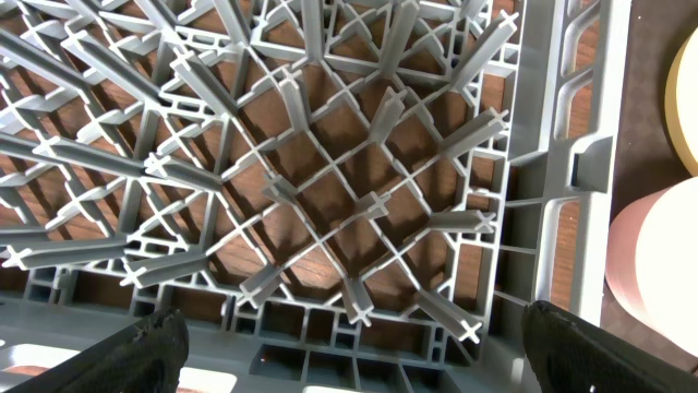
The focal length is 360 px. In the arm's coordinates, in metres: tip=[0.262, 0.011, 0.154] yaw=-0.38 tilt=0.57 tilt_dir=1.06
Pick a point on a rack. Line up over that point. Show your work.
Rack: pixel (326, 164)
Going straight down, the gripper lands at: (331, 267)
Error right in the image ~ -0.004 m
Error up in the image ~ 0.076 m
Image right, in the arm's axes = (cos(yaw), sin(yaw)) = (cos(-0.38), sin(-0.38)) = (0.929, -0.371)
Image up, in the arm's axes = (-sin(yaw), cos(yaw)) = (0.371, 0.929)
Move = error right * image right + error up * image up = -0.004 * (0.929, -0.371) + 0.076 * (0.371, 0.929) = (0.024, 0.072) m
New position = tip + move = (0.262, 0.011) + (0.024, 0.072) = (0.286, 0.083) m
Distance to move = sqrt(0.024**2 + 0.072**2) = 0.076 m
Already lined up (within 0.02 m)? 0.076 >= 0.02, so no
